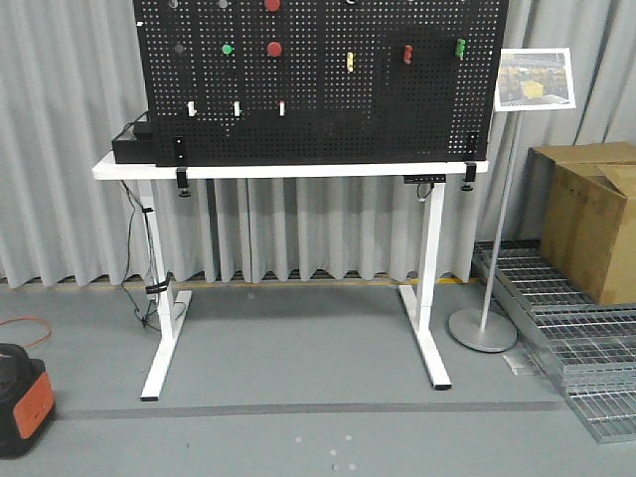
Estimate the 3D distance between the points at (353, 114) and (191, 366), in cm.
116.7
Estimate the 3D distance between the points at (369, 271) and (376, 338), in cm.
38.2
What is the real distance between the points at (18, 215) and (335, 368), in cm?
163.8
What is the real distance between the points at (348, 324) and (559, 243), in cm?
96.9
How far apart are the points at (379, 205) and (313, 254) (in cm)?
38.7
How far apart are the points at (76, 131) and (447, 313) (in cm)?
186.9
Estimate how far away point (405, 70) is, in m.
1.339
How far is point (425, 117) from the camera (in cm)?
144.4
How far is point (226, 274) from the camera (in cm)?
233.0
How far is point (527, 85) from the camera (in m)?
1.632
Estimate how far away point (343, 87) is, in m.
1.367
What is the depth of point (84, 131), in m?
2.134
